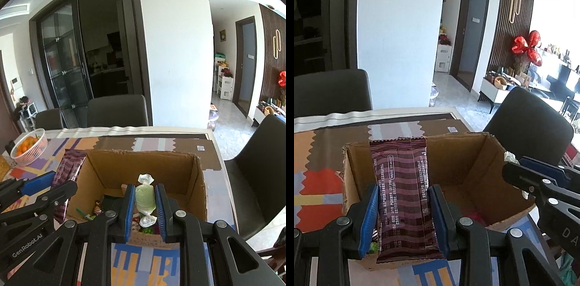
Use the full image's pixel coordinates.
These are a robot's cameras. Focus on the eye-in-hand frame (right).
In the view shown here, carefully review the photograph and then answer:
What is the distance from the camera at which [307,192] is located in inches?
10.87

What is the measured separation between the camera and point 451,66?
3.409m

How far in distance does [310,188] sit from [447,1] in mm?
4178

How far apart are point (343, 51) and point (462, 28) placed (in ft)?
8.898

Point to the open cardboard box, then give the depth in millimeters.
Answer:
[490, 163], 295 millimeters

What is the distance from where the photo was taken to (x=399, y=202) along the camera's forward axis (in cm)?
10.8

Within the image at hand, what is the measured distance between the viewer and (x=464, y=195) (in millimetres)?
358

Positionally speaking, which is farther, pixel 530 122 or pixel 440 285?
pixel 530 122

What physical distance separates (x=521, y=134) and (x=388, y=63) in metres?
1.023

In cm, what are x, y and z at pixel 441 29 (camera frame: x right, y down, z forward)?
(20.9, -251.5, 323.6)

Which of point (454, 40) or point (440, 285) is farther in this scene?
point (454, 40)

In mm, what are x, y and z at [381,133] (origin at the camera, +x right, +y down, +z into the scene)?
(-159, -28, 474)

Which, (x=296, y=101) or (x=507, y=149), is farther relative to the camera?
(x=507, y=149)

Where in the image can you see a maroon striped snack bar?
(403,196)

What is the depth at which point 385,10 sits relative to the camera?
2.869 feet

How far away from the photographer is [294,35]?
1.952m

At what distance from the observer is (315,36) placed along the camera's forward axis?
2.077m

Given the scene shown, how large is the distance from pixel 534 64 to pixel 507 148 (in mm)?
2117

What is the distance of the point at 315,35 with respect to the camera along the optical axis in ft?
6.974
